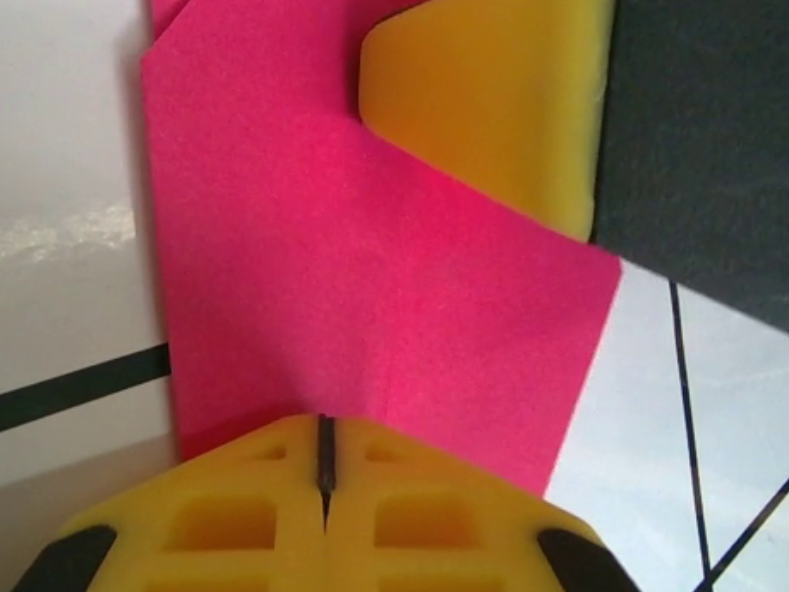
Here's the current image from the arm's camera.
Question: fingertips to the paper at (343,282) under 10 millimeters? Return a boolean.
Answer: false

